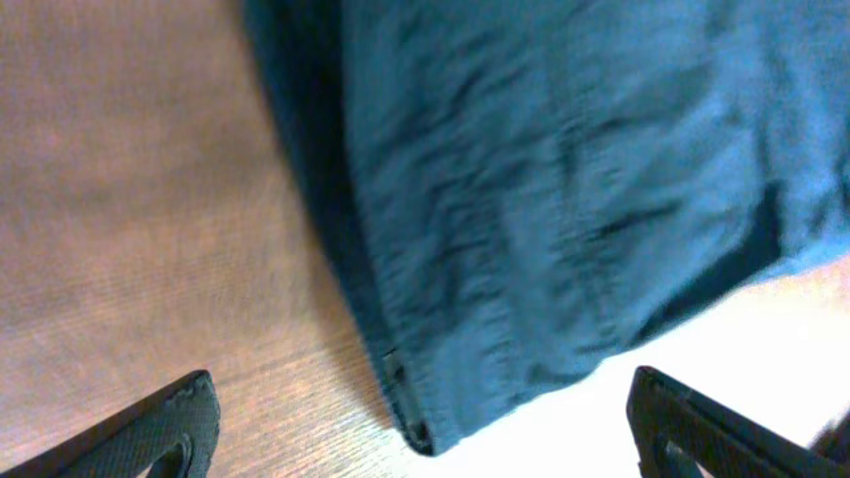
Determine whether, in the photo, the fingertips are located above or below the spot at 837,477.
Above
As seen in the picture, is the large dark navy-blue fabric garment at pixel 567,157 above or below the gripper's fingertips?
Above
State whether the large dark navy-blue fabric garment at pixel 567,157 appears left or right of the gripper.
Right!
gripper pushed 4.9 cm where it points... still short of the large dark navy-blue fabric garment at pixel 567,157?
yes
